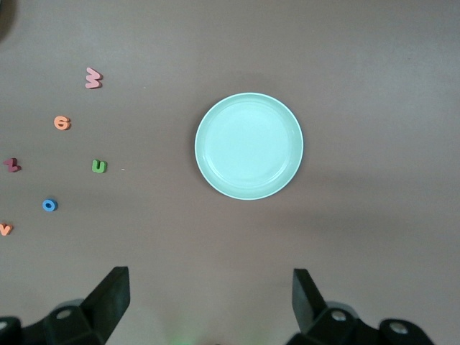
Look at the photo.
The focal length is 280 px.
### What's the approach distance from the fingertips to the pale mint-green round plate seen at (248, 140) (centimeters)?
37.4

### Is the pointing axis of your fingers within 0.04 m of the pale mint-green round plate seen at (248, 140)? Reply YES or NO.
NO.

